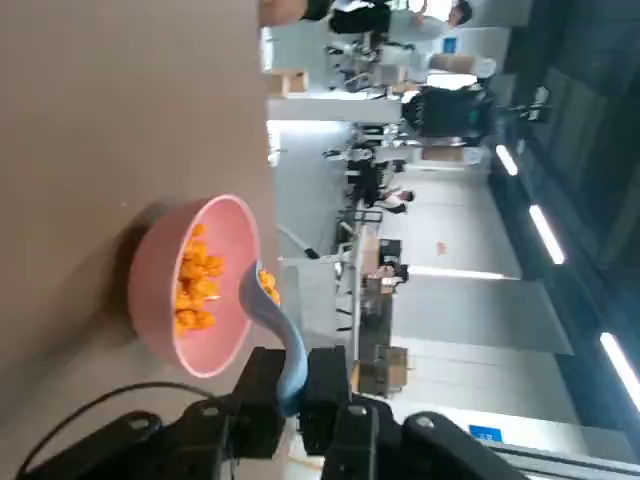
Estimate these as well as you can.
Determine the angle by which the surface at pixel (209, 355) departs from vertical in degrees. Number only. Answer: 20
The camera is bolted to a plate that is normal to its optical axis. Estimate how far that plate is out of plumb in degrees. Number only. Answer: 11
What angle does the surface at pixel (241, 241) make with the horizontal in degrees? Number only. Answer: 82
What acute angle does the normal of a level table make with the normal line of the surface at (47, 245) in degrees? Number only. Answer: 0
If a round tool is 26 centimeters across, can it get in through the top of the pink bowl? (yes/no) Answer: no
